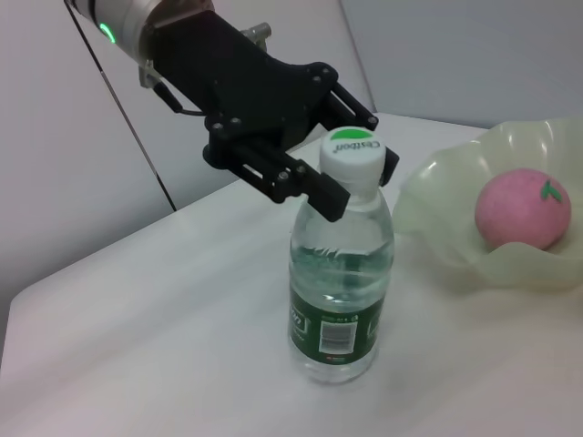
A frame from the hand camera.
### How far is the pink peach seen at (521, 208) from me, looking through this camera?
About 0.390 m.

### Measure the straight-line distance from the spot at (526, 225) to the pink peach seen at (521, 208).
They're about 0.013 m apart.

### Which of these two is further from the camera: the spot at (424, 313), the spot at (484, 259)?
The more distant is the spot at (424, 313).

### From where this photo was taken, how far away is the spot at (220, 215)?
It's about 0.726 m away.

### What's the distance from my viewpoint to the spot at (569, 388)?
It's roughly 0.305 m from the lens.

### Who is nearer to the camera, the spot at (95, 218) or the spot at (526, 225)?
The spot at (526, 225) sits closer.

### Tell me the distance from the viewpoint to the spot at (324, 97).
Roughly 0.308 m.

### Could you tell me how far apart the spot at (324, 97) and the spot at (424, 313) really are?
Best guess: 0.184 m.

